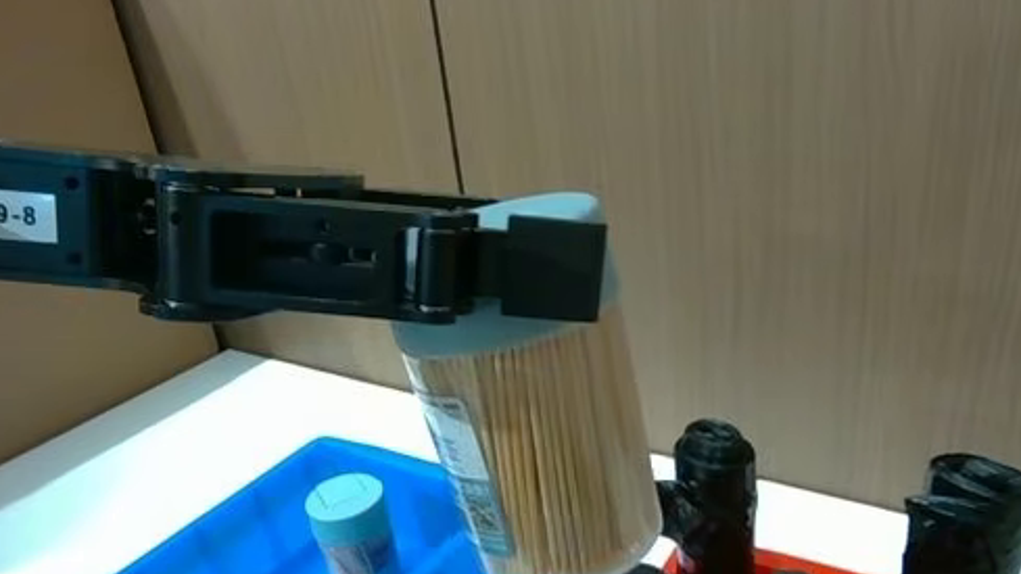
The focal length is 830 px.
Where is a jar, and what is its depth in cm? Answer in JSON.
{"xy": [537, 451], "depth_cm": 17.1}
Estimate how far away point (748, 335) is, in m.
0.603
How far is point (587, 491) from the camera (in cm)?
17.7
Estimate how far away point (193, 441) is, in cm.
77.7
